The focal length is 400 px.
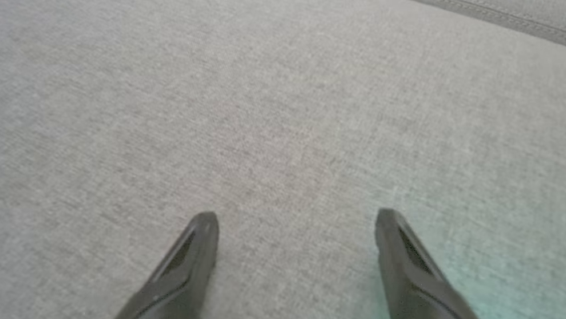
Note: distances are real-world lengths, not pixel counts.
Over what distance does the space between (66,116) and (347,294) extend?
0.111 meters

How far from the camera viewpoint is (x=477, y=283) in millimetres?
102

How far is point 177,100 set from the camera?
14.9 centimetres

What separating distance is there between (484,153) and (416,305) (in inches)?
3.32

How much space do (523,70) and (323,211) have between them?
0.486 feet

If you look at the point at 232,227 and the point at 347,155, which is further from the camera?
the point at 347,155

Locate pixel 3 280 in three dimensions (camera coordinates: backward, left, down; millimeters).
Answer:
(-96, 69, 30)

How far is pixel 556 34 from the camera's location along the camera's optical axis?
1.242ft

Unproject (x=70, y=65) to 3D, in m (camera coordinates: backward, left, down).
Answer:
(-0.161, 0.085, -0.037)

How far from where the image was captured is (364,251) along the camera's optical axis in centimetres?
10.6

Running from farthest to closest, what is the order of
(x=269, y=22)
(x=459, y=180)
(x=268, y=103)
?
(x=269, y=22)
(x=268, y=103)
(x=459, y=180)

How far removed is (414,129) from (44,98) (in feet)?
0.443

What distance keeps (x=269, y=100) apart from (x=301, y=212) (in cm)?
5.5

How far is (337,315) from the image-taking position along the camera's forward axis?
0.093 m

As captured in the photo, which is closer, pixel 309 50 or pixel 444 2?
pixel 309 50

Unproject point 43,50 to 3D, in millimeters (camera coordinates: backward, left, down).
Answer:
(-168, 99, -45)

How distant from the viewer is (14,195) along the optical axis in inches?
4.47

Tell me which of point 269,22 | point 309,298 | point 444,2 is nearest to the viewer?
point 309,298

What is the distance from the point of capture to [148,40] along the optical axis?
0.180m

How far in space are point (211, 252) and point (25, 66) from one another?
0.121 m

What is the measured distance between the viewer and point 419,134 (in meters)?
0.145

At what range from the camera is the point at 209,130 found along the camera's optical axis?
0.138 metres
